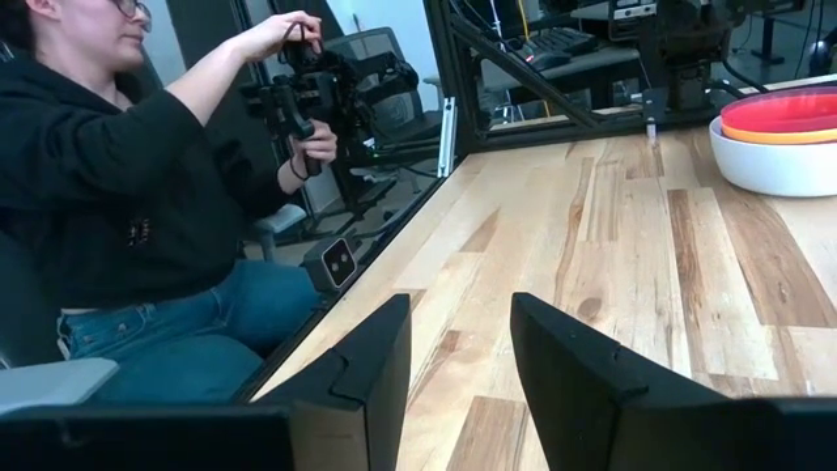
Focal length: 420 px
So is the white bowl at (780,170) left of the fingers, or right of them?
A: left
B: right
B
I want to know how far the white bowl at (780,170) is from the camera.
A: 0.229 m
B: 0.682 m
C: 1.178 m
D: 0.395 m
D
